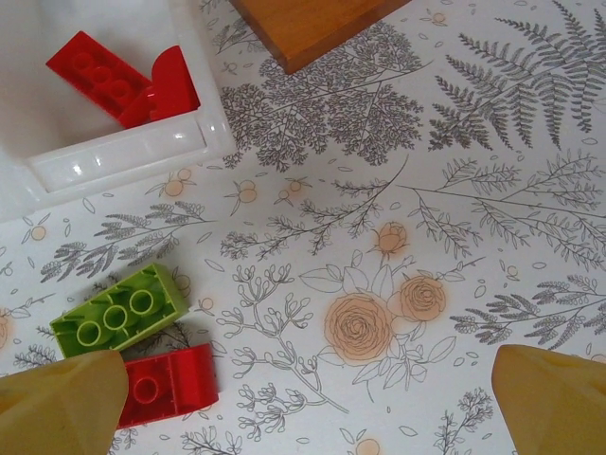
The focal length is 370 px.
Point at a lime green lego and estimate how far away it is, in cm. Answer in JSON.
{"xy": [144, 303], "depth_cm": 20.6}
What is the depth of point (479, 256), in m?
0.22
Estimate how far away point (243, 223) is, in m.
0.23
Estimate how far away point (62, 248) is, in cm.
22.9
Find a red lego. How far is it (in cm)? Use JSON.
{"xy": [171, 384], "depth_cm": 19.0}
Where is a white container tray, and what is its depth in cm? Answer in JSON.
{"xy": [66, 152], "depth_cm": 19.2}
